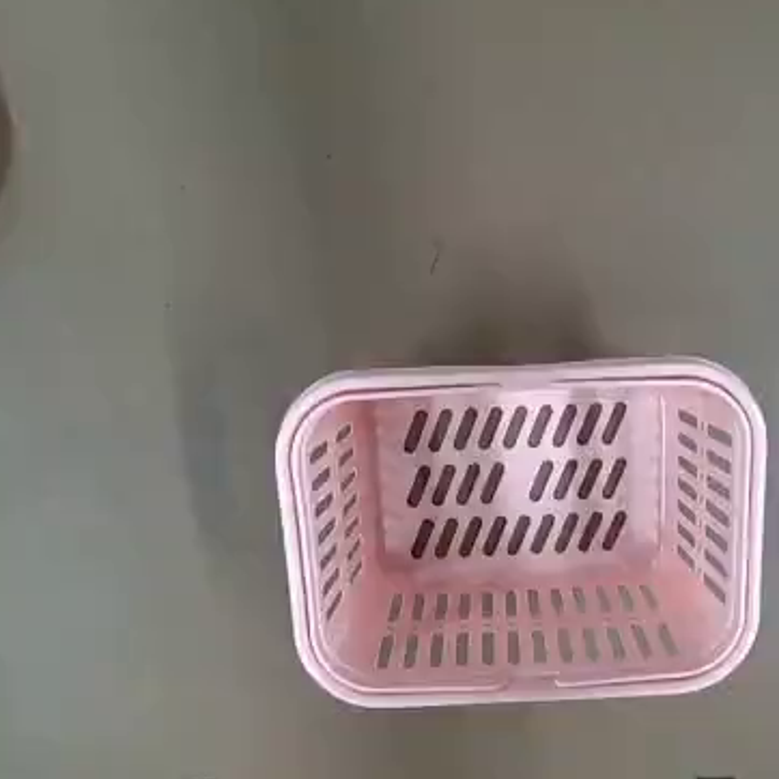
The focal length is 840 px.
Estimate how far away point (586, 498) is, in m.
0.626
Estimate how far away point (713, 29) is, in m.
0.544
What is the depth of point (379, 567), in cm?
63.1
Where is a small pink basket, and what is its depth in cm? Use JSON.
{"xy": [530, 532], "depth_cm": 63.2}
